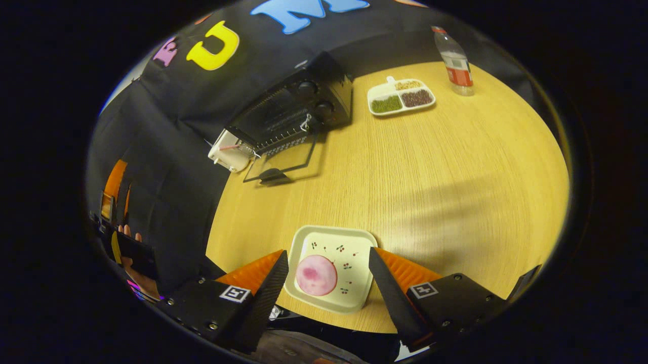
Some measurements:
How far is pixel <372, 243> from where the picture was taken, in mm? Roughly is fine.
Maybe 214 mm.
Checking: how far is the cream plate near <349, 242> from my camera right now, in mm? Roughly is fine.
I'd say 236 mm.
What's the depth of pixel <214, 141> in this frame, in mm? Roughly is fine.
Looks like 758 mm.
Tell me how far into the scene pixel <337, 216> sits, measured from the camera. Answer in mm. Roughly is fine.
Approximately 275 mm.
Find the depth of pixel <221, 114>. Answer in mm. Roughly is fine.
Around 630 mm.
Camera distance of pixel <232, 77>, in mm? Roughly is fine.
It's 460 mm away.
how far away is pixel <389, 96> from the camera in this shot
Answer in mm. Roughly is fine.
It's about 325 mm away.
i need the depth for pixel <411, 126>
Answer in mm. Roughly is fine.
263 mm, roughly.
